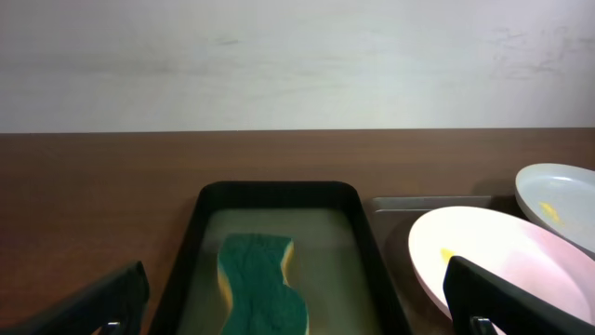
Q: Relative to the gripper, is the tray near (310, 212) on the left? Write 1 for yes and 0 for no.
A: 0
Q: Relative to the gripper, is the sponge near (265, 303) on the left? Write 1 for yes and 0 for no.
A: 1
Q: Relative to the gripper, is the plate near (511, 247) on the left? Write 1 for yes and 0 for no.
A: 0
Q: From what the wrist cam shows, up or down to be dead-on the sponge near (265, 303)?
A: down
Q: How far in front of the tool tip does the tray near (310, 212) sit along the gripper's pointing direction, ignoring sideways offset?
A: 25.3cm
